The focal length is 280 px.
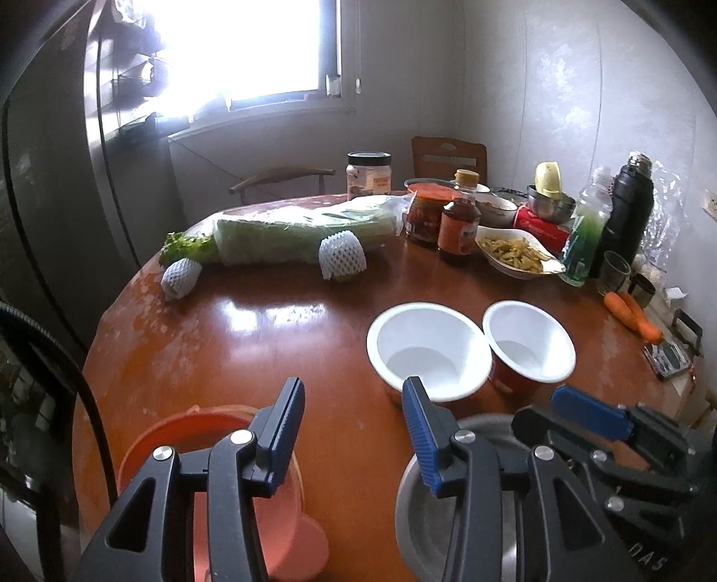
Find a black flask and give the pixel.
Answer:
(625, 215)

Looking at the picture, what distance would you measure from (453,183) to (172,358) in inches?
27.25

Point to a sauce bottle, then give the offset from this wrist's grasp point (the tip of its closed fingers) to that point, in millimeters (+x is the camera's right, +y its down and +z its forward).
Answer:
[460, 224], offset (156, -167, 247)

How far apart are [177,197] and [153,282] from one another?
37.33 inches

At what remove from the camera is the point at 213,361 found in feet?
0.900

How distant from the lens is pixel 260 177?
1.101 m

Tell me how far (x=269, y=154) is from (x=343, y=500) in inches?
53.24

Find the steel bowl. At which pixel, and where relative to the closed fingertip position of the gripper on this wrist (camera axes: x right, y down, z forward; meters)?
(426, 519), offset (0.050, 0.113, 0.021)

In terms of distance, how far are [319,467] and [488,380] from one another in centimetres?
18.6

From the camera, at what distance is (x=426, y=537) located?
140 millimetres

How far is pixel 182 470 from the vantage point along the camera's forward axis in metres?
0.062

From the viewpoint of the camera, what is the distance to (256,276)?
1.298 ft

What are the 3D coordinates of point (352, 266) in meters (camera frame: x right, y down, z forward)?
(-0.005, -0.059, 0.350)

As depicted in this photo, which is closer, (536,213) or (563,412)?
(563,412)

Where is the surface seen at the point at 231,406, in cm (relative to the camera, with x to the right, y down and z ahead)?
(-11.9, 9.0, 23.4)

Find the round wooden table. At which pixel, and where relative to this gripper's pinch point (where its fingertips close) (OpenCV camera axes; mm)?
(251, 340), offset (-119, -3, 168)

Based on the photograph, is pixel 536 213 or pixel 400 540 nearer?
pixel 400 540

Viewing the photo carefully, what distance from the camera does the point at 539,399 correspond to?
0.768ft

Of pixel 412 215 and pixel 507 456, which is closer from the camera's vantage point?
pixel 507 456

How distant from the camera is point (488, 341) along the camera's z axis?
0.746ft

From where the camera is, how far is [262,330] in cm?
31.2
